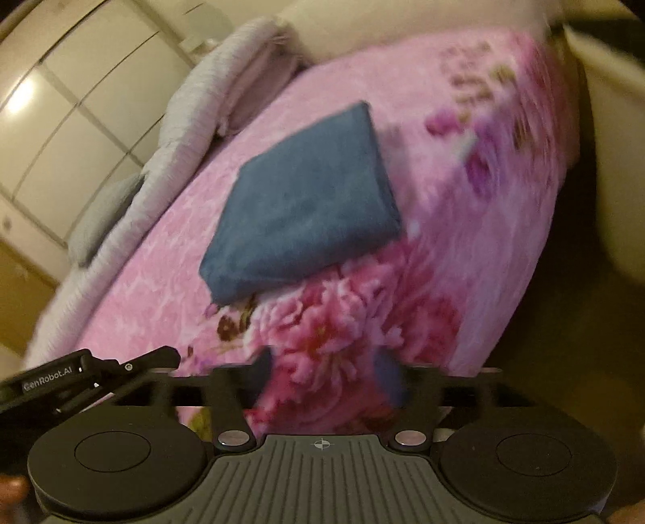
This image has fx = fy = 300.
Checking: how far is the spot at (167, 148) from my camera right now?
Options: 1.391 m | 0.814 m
0.814 m
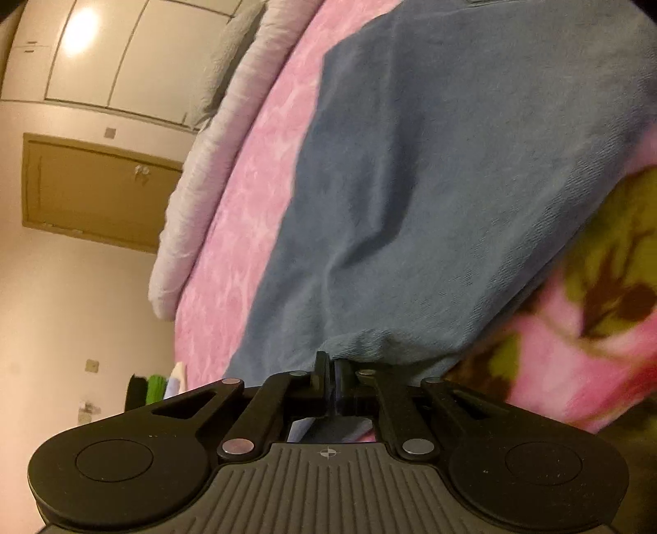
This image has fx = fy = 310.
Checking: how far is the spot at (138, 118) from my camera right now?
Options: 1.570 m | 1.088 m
1.570 m
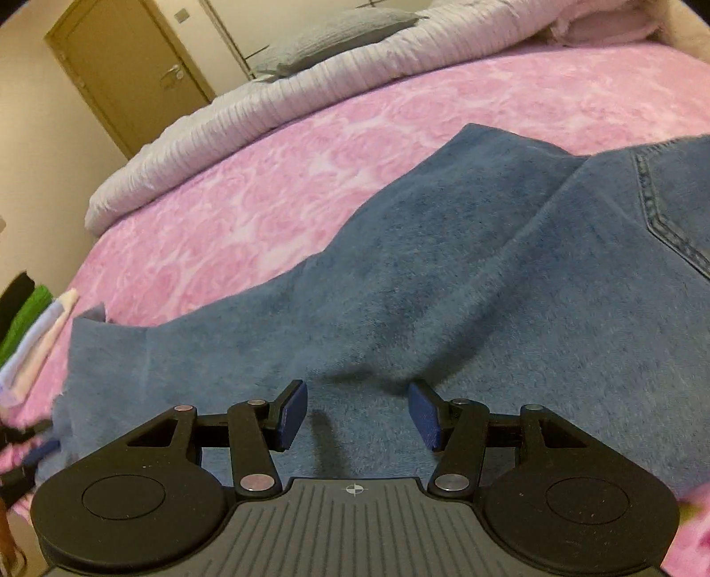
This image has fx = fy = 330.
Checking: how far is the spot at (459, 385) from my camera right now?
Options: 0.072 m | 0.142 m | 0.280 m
0.142 m
